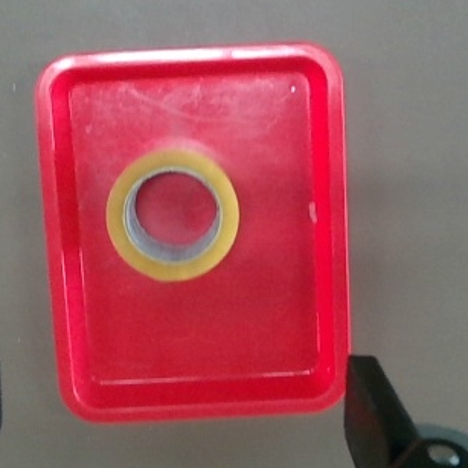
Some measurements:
The photo places the tape roll at a depth of 50.3 cm.
A grasp on the tape roll requires a jaw opening of about 11.0 cm.
